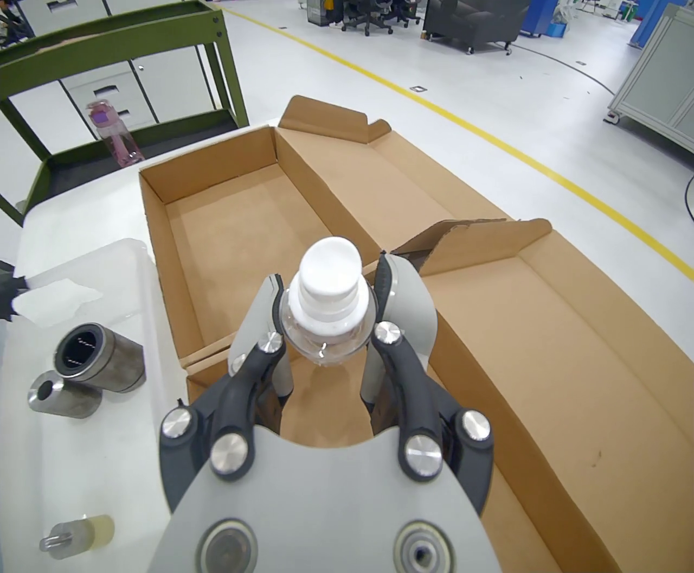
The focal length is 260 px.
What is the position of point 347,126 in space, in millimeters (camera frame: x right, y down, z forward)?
(15, -282, 480)

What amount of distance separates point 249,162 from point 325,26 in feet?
14.50

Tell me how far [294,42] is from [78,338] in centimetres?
394.6

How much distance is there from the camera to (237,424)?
0.06 metres

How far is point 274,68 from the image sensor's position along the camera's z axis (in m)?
2.45

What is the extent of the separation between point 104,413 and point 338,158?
0.43m

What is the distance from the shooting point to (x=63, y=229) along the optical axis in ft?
1.34

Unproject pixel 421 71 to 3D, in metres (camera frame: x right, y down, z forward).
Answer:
(0.780, -1.943, 2.353)

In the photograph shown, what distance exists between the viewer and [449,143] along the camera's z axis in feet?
5.29

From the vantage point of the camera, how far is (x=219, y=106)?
2.00 m

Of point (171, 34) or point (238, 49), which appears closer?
point (171, 34)

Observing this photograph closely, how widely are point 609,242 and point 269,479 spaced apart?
68.32 inches

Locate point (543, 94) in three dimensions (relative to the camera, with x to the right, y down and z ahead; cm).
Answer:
(182.9, -162.3, 213.6)

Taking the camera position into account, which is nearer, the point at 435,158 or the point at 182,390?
the point at 182,390

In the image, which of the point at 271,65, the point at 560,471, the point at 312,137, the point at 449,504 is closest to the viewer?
the point at 449,504

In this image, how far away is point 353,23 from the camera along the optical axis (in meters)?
3.29

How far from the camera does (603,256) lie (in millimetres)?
1101

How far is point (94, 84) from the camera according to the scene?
48.48 inches

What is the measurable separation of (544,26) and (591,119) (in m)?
2.80

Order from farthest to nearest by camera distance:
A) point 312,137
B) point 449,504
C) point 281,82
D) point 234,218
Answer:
point 281,82
point 312,137
point 234,218
point 449,504

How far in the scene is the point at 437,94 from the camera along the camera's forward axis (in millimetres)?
2043

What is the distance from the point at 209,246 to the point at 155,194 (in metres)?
0.14

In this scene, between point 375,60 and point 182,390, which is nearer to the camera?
point 182,390
